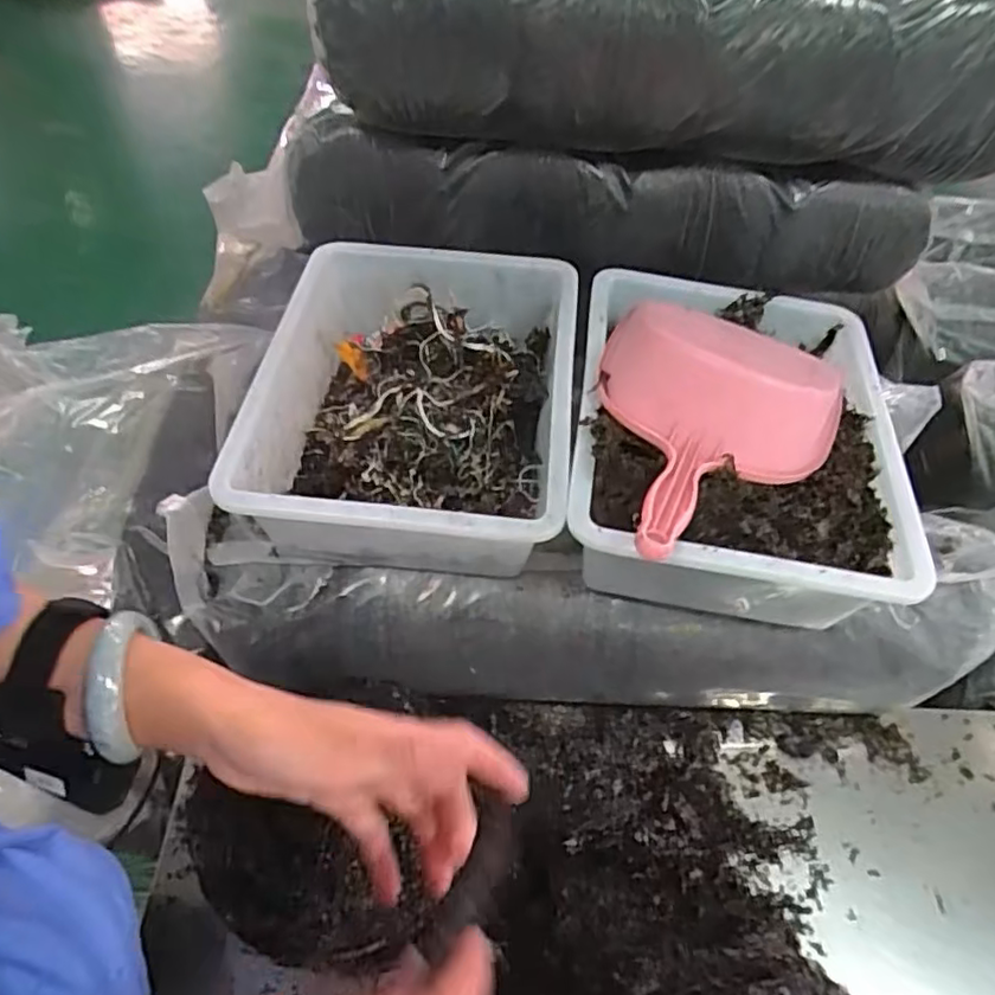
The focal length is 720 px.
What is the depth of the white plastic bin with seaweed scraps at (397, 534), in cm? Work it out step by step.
Endpoints: (214, 462), (570, 462)
True size ≈ 34.3 cm
Apparent size = 570 - 214 = 356 px
Distance from the camera = focal length · true size / apparent size = 720 · 34.3 / 356 = 69.4 cm
